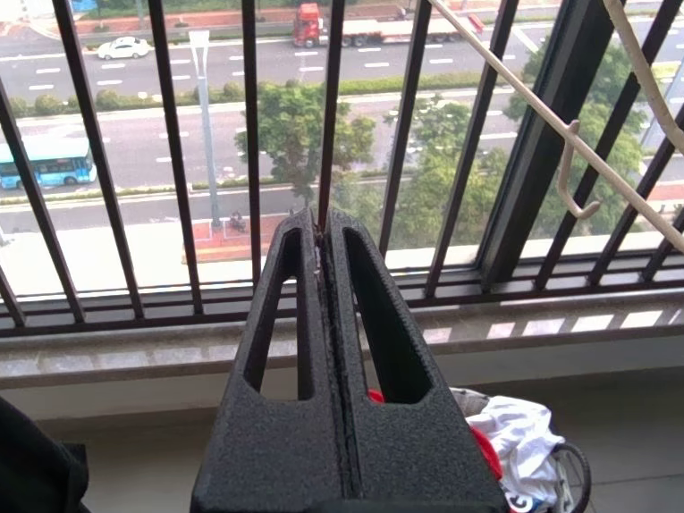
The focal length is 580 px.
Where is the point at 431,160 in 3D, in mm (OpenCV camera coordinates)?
(156, -174, 1083)

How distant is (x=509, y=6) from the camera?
2.884 ft

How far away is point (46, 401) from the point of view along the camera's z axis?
1.234m

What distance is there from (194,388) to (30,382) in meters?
0.350

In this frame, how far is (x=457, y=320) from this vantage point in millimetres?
1339

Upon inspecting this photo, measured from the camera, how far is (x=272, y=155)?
1000 mm

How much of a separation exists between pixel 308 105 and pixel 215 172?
0.664 ft

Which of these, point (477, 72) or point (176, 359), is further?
point (176, 359)

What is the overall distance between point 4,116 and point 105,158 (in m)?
0.165

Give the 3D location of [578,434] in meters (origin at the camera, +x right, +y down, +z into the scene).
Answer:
(0.562, 0.431, 1.487)

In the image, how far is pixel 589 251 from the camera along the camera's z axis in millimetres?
1396

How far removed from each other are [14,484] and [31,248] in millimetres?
888

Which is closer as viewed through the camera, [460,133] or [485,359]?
[460,133]

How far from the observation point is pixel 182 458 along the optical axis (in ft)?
4.363

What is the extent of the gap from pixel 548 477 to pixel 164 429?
84.5cm

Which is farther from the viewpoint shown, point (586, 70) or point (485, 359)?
point (485, 359)

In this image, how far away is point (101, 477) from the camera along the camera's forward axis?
1265 millimetres

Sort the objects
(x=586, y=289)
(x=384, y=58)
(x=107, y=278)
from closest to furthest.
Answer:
(x=384, y=58) → (x=107, y=278) → (x=586, y=289)

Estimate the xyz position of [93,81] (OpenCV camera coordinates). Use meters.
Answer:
(-0.375, -0.264, 0.831)

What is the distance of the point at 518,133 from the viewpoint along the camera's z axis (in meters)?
1.095

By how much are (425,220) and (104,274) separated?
2.193ft

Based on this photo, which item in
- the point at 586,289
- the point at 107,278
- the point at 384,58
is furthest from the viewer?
the point at 586,289

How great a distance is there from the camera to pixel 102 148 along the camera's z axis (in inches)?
35.58
